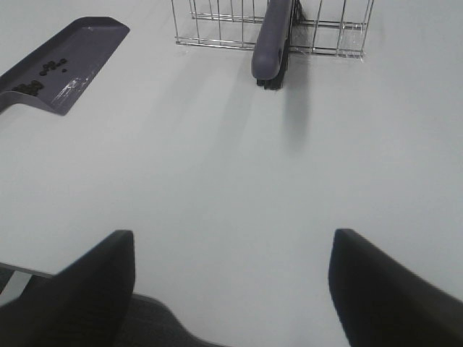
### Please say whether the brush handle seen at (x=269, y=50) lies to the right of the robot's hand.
yes

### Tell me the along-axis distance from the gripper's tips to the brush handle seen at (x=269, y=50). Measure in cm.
approx. 25.7 centimetres

